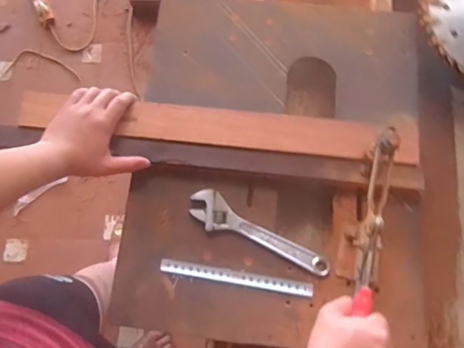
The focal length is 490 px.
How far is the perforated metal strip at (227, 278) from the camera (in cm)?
63.8
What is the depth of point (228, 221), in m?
0.64
